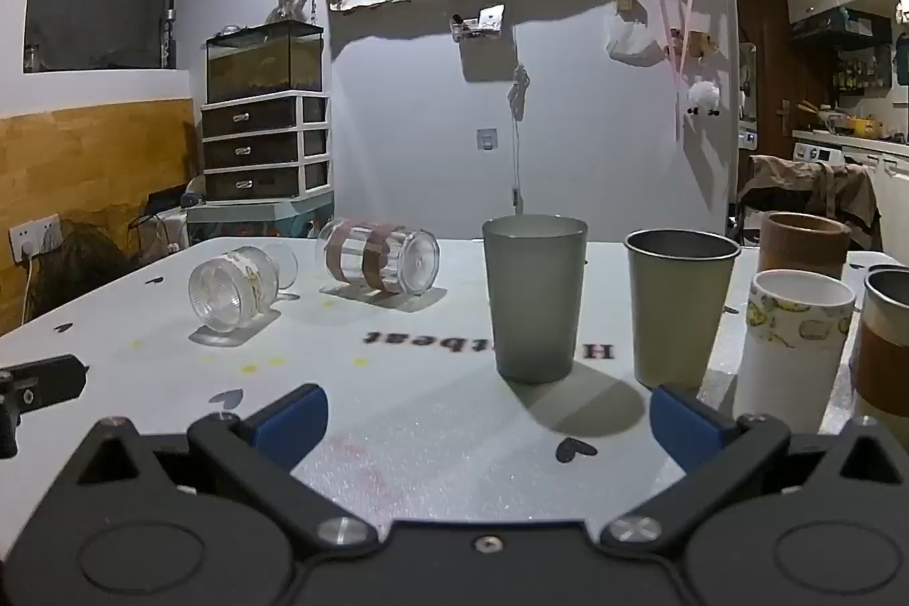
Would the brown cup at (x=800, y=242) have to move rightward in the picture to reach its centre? no
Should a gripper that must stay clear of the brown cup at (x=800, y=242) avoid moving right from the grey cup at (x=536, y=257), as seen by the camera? yes
